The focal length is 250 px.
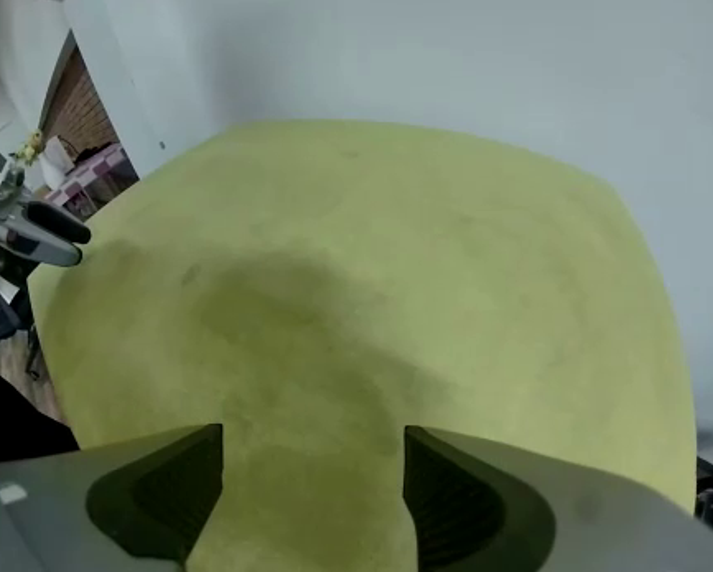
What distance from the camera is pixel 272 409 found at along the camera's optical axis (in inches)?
5.05

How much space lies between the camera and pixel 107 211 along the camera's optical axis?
1.021ft

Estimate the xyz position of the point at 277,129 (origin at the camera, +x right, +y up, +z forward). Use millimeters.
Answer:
(-159, 343, 476)

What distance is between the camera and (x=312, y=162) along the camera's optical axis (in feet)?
1.113

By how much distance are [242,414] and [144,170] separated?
1.172m

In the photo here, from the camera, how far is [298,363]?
14.8cm

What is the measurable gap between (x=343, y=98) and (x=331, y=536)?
27.13 inches

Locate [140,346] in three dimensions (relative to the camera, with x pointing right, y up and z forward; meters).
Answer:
(-0.176, -0.048, 0.153)

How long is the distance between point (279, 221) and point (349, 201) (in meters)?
0.078

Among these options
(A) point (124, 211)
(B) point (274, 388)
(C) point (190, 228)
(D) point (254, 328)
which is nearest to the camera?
(B) point (274, 388)

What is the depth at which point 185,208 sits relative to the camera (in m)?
0.285

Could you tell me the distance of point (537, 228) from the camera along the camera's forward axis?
23.2 centimetres

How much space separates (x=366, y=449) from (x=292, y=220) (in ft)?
0.706

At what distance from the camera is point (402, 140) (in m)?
0.384

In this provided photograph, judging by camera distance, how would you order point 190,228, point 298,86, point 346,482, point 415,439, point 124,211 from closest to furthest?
point 415,439 → point 346,482 → point 190,228 → point 124,211 → point 298,86

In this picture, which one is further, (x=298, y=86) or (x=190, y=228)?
(x=298, y=86)

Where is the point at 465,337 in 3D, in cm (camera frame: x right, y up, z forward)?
(7.2, -3.2, 15.7)

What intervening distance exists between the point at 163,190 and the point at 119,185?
228.3cm

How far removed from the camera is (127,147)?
2.270 ft

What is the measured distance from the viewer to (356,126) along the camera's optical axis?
0.446 metres

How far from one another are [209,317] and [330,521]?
162 mm

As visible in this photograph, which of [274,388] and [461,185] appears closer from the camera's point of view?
[274,388]

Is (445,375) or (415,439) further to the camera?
(445,375)
